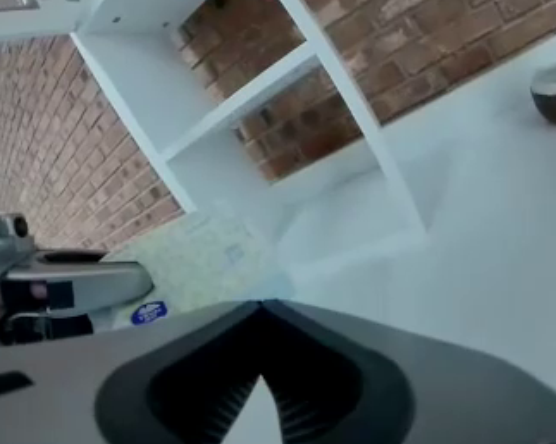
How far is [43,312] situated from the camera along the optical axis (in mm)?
135

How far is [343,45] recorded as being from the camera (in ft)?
1.520

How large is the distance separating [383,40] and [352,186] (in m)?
0.314

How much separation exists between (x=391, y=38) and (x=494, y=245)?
17.58 inches

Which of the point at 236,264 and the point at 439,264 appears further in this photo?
the point at 439,264

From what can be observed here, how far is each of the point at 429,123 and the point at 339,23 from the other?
0.275 meters

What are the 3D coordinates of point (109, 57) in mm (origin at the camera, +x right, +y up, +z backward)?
(-266, 251, -308)

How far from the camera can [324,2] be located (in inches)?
16.54

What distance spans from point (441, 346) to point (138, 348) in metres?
0.086

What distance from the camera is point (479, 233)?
0.251 metres

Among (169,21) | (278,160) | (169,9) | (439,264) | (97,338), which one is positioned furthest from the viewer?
(278,160)

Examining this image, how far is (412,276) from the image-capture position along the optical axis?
0.270 m

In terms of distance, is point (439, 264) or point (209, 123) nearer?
point (439, 264)

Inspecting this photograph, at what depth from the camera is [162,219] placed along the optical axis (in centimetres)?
89.0

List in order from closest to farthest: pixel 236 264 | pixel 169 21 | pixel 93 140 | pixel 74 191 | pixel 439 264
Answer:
pixel 236 264, pixel 439 264, pixel 169 21, pixel 93 140, pixel 74 191

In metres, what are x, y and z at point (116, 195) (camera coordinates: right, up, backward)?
(-0.629, 0.088, -0.902)

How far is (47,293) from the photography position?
0.136 m

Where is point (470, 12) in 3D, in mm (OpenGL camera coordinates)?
(406, 400, -358)

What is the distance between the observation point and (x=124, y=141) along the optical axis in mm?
750

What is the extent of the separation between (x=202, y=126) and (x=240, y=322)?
0.922ft

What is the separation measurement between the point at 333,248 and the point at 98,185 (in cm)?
96.8

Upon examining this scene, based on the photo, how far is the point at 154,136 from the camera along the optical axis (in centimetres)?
35.1

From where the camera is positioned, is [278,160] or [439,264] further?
[278,160]
